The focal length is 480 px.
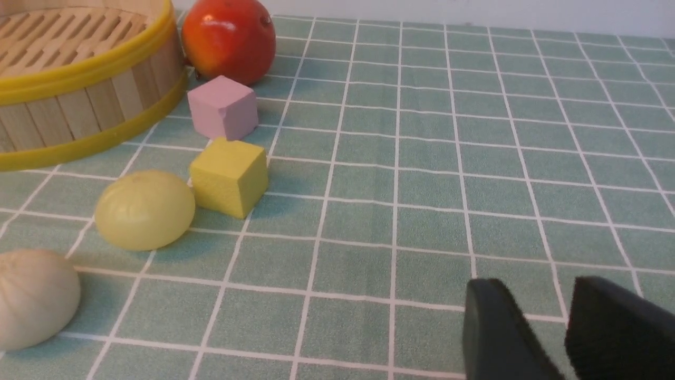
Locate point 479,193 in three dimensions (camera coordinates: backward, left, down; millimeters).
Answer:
(-336, -92, -3)

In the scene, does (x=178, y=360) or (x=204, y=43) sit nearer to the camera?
(x=178, y=360)

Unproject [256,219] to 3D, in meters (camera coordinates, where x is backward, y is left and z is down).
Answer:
(-0.311, 0.060, 0.013)

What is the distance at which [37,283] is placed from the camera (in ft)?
0.760

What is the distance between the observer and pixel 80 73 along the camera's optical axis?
31.6 centimetres

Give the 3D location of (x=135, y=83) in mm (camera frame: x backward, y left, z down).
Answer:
(-351, 155, -84)

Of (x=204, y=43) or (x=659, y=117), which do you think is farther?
(x=659, y=117)

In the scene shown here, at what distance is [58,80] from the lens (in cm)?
30.9

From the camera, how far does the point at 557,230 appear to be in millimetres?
314

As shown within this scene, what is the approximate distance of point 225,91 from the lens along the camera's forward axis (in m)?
0.357

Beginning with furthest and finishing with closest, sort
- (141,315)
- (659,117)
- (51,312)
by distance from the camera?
1. (659,117)
2. (141,315)
3. (51,312)

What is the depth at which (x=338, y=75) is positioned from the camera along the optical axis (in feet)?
1.470

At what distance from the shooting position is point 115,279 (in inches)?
10.73

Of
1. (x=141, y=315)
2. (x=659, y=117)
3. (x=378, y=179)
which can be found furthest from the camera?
(x=659, y=117)

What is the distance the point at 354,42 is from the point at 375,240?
10.64 inches

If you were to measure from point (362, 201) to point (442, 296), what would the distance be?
8.8cm

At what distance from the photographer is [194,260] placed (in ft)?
0.934

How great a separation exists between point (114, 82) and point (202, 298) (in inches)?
6.88

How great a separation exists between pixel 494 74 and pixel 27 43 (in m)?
0.419

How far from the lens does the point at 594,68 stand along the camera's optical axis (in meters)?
0.474

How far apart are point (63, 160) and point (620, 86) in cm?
47.7

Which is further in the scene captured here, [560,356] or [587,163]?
[587,163]

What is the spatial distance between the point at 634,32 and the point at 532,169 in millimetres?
297
